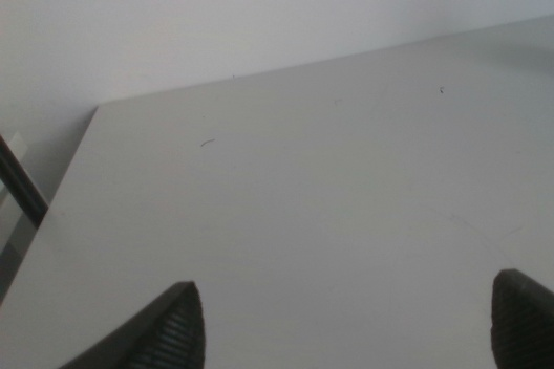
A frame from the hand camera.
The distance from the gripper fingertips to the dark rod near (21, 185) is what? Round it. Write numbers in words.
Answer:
Forty centimetres.
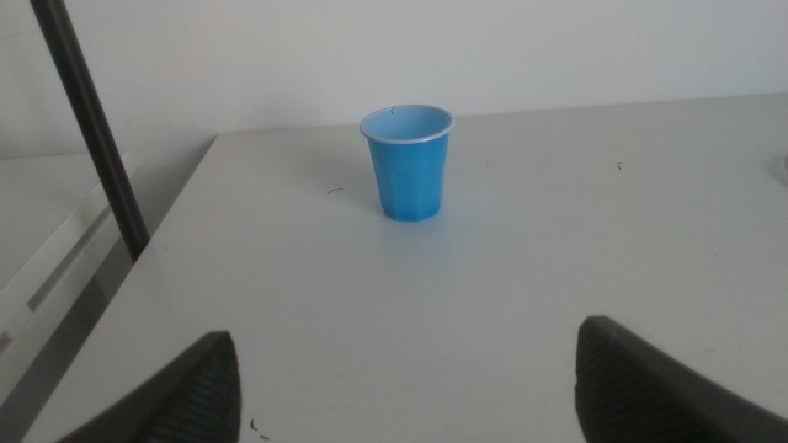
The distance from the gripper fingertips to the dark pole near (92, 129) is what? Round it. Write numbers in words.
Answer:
Thirty-eight centimetres.
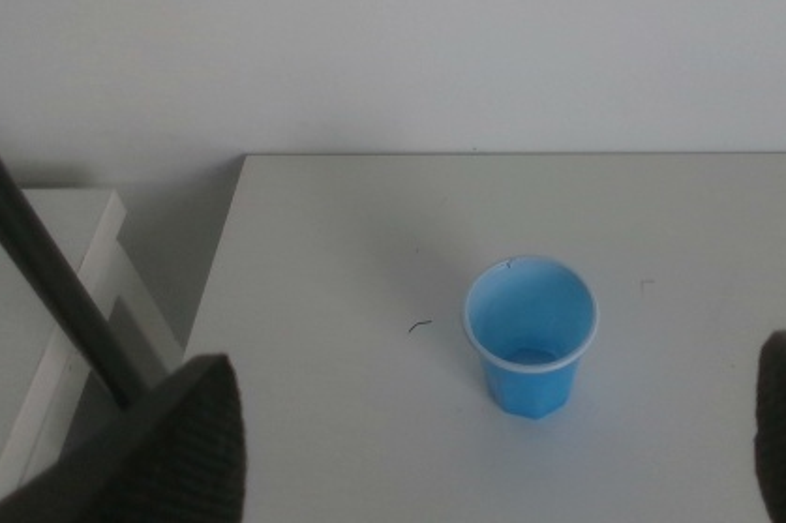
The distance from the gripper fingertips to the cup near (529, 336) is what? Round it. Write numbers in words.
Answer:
Thirty-nine centimetres.
